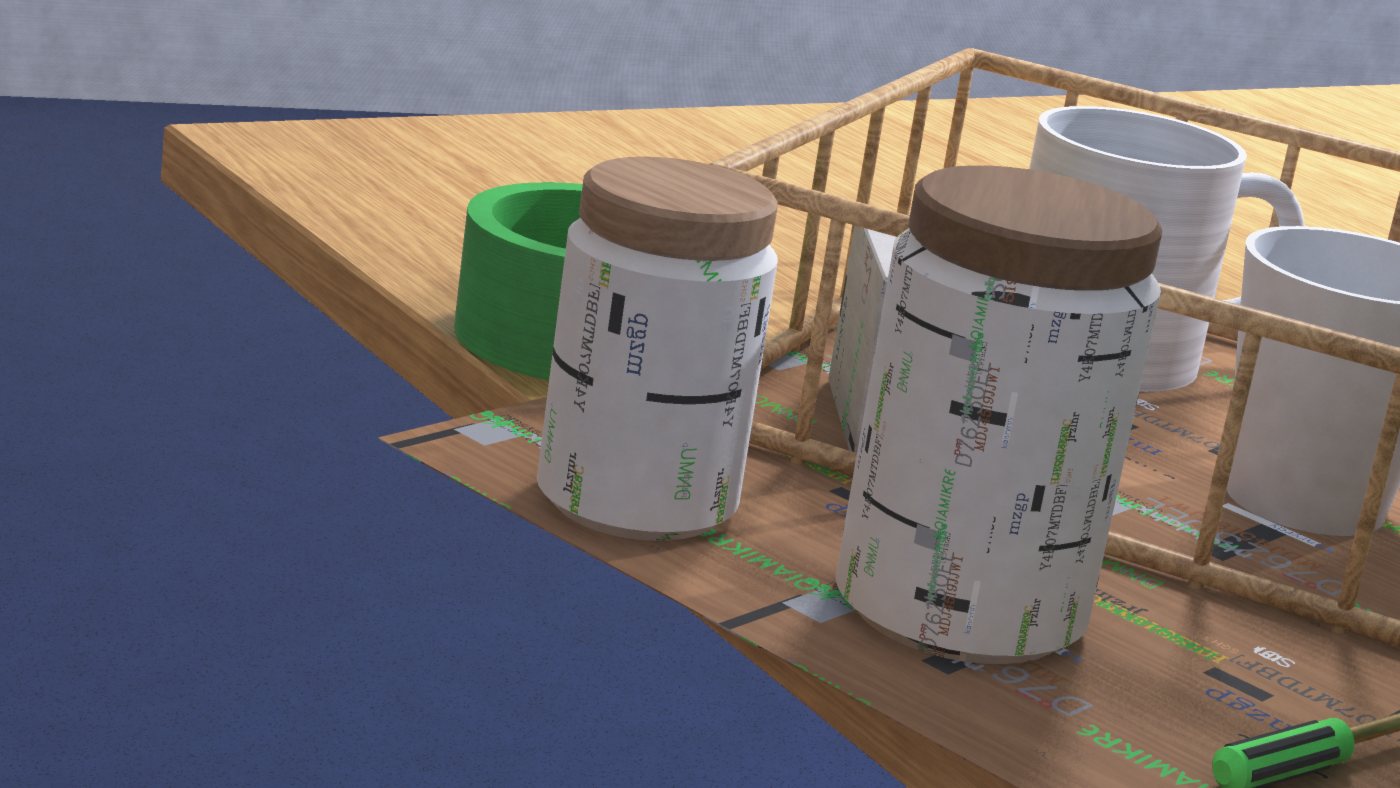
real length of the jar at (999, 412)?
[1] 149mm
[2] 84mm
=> [1]
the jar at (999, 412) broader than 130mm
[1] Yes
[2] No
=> [2]
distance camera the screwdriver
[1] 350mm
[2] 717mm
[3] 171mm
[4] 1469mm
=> [2]
